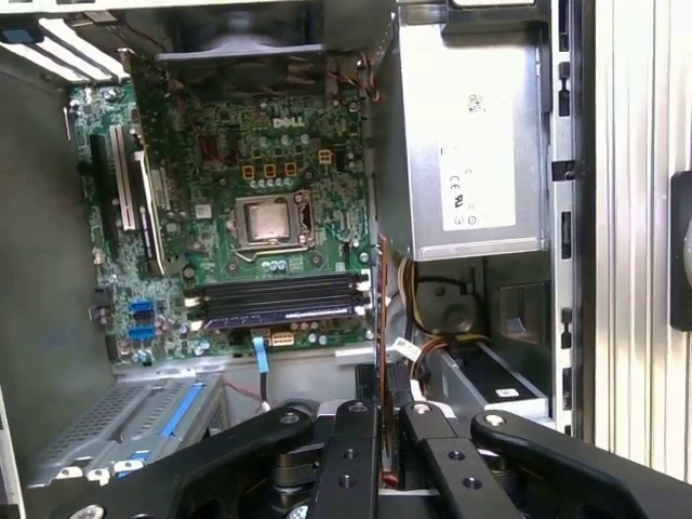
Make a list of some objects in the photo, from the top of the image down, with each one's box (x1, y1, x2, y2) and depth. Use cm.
1. metal computer case: [9, 1, 577, 455]; 24.5 cm
2. green expansion card: [69, 64, 372, 364]; 36.1 cm
3. black RAM module: [185, 272, 369, 330]; 38.0 cm

